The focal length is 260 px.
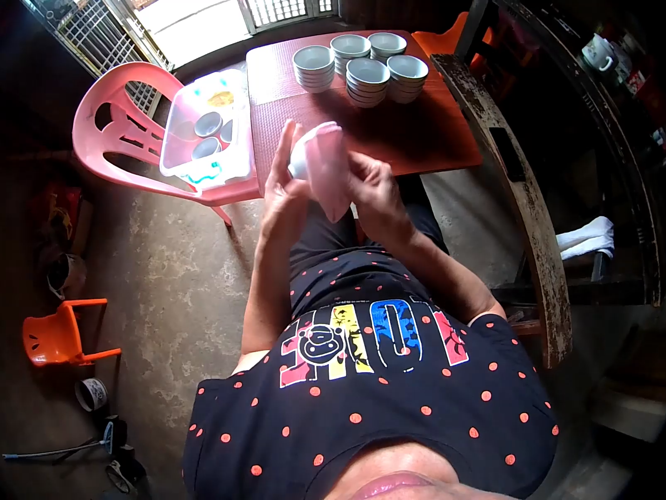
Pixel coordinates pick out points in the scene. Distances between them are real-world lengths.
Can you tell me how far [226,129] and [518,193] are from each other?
90.1cm

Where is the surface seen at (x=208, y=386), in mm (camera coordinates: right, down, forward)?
(-161, 182, 275)

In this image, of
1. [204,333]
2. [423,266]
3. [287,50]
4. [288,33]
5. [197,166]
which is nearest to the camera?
[423,266]

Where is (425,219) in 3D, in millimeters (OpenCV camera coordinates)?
(231, -76, 605)

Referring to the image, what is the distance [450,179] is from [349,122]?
80.1 centimetres

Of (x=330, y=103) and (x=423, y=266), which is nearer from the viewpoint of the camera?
(x=423, y=266)

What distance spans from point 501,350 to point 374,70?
0.59 metres

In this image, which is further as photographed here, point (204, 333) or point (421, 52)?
point (204, 333)

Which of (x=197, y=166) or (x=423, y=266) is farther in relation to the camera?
(x=197, y=166)

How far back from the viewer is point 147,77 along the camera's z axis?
18.85 inches

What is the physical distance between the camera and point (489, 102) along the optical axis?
24.75 inches

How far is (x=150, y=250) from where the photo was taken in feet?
3.72

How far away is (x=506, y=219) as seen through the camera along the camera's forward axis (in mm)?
1188

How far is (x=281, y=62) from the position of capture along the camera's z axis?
62.9cm

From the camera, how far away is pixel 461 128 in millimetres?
576

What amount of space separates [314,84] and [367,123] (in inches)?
6.57

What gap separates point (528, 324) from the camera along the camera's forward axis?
2.046 feet

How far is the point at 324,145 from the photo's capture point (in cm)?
25.3

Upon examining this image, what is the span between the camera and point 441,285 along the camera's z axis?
12.67 inches

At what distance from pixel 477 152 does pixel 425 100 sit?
20.0 cm

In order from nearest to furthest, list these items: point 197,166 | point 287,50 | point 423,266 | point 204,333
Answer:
point 423,266, point 197,166, point 287,50, point 204,333

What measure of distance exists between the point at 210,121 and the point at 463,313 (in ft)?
2.85

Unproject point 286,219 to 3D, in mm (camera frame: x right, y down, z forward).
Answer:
(-55, -36, 300)
